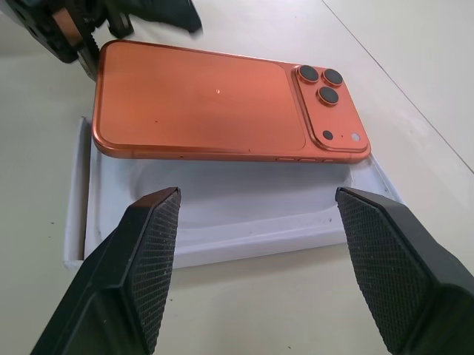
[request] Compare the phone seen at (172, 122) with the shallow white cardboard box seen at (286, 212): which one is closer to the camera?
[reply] phone
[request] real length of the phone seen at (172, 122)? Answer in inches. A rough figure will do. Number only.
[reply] 6
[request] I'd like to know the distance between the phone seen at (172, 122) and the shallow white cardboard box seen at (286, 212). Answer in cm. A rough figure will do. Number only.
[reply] 9
